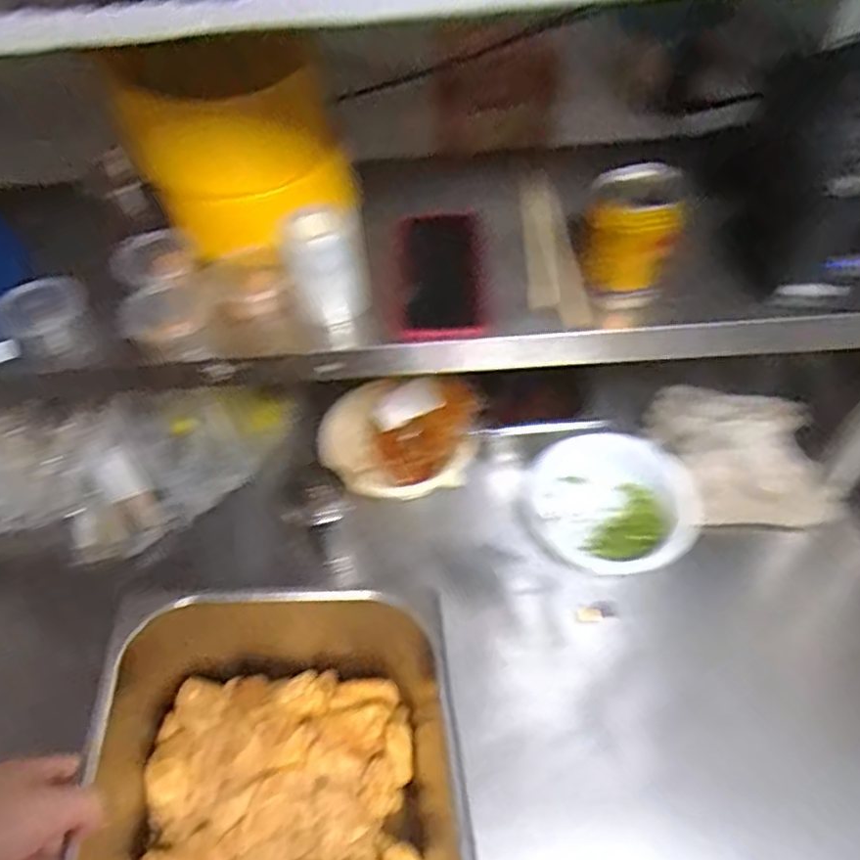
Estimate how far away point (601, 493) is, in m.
0.728
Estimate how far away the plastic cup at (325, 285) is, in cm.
56.7
